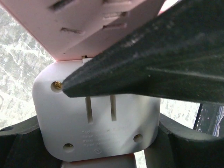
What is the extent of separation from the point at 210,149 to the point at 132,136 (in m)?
0.046

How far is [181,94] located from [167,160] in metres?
0.034

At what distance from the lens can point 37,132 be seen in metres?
0.076

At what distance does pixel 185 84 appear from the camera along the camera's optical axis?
0.061 m

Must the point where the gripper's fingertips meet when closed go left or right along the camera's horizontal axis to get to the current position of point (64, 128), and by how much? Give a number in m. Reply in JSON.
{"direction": "left", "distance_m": 0.020}

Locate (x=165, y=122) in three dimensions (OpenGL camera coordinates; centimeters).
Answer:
(3.2, -2.3, -8.9)

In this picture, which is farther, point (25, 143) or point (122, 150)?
point (122, 150)

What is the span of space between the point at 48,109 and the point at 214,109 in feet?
1.529

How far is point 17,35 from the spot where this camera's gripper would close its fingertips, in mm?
244

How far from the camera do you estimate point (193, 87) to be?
0.062 meters

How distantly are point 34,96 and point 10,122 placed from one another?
244 millimetres

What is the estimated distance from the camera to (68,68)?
0.251ft

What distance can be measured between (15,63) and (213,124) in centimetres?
49.6

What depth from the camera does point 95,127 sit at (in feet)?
0.271

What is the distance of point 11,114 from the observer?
267 millimetres

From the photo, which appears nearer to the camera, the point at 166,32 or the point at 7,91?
the point at 166,32

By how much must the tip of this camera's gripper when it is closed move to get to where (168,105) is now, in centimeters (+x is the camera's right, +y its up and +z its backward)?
(14.6, -3.5, -22.2)

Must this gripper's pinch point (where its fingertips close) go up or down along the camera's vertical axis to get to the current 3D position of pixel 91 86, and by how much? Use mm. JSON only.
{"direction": "up", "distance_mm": 17}

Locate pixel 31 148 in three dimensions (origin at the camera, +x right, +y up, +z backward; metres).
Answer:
(-0.038, -0.031, -0.071)

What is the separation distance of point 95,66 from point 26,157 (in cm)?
5.4

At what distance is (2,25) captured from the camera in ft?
0.906

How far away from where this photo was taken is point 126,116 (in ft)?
0.273

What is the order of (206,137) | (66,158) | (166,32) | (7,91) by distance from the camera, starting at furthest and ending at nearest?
(7,91) > (66,158) > (206,137) > (166,32)

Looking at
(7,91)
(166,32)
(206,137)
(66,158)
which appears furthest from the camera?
(7,91)

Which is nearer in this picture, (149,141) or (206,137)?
(206,137)

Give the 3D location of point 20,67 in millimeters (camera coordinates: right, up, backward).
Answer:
(-169, 30, -279)

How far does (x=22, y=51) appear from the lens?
28.2 cm
